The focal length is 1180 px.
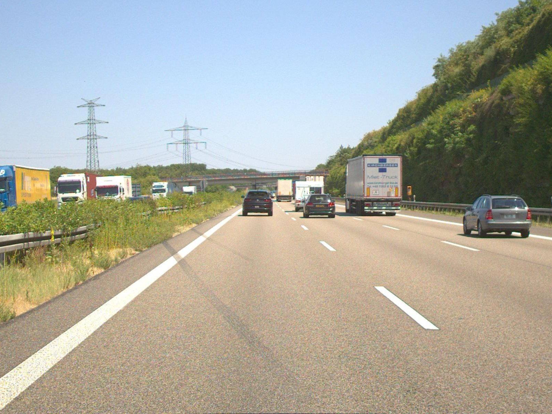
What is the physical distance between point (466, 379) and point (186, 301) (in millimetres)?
7334

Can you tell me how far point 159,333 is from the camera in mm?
12707

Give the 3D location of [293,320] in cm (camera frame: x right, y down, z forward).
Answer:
(20, 135, 1413)

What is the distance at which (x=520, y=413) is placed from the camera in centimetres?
819

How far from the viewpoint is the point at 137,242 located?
31.2 m

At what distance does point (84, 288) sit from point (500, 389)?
1058cm

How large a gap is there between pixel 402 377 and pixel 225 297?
7551 millimetres

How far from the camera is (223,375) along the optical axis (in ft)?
32.5

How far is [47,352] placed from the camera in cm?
1107

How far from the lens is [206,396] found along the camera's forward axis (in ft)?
29.3

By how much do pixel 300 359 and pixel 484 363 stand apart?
166 cm

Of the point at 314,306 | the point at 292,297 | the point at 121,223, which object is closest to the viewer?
the point at 314,306

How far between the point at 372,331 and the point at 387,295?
15.2 feet

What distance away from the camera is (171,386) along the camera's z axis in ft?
30.8

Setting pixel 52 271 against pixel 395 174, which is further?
pixel 395 174

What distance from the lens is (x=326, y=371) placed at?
10.2 m

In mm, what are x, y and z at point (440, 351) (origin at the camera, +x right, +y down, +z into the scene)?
(1575, 1383, 11366)

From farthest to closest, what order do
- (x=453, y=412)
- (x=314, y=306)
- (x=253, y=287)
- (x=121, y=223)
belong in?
(x=121, y=223) > (x=253, y=287) > (x=314, y=306) > (x=453, y=412)

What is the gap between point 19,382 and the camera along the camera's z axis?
9493 millimetres

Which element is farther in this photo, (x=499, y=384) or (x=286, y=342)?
(x=286, y=342)

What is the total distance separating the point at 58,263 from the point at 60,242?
6.76ft

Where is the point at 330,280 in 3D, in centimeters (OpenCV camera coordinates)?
(94, 126, 2036)

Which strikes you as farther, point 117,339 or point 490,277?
point 490,277
